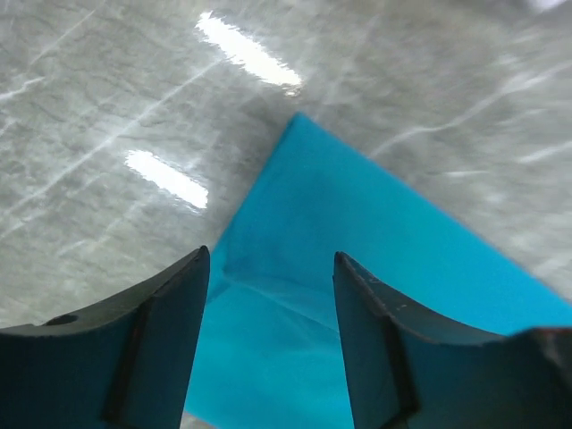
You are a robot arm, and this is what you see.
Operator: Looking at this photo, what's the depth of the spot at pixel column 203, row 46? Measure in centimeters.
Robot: roughly 17.9 centimeters
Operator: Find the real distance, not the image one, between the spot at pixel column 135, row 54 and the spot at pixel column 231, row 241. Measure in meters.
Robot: roughly 0.113 meters
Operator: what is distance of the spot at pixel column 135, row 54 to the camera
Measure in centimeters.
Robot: roughly 17.8 centimeters
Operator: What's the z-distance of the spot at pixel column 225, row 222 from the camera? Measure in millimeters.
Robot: roughly 208 millimeters
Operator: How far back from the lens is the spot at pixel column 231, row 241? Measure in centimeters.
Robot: roughly 21.2 centimeters
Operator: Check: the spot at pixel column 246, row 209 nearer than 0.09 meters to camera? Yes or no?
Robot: no
